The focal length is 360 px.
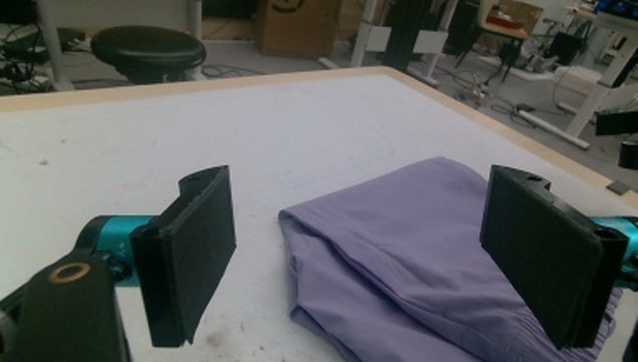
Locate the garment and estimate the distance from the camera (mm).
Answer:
[423,269], 243 mm

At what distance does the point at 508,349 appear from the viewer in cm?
20.0

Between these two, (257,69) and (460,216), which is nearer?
(460,216)

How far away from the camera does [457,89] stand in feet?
9.008

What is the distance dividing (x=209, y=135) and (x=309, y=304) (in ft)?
0.721

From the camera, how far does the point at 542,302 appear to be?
7.8 centimetres

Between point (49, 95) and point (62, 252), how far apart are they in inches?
8.82

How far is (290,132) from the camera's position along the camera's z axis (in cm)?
40.2

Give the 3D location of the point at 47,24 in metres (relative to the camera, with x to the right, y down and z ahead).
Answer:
(-1.048, -0.604, 1.415)

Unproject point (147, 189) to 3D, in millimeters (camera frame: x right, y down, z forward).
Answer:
(-133, 7, 283)

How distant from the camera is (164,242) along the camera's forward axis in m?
0.066

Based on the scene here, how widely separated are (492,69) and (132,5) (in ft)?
10.189

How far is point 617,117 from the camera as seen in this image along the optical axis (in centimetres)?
33.7

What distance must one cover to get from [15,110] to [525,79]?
12.954ft

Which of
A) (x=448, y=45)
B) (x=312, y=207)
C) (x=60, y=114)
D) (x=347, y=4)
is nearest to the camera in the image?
(x=312, y=207)

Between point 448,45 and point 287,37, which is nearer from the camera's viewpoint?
point 287,37

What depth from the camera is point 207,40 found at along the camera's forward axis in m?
2.552

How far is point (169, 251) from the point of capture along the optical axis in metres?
0.067
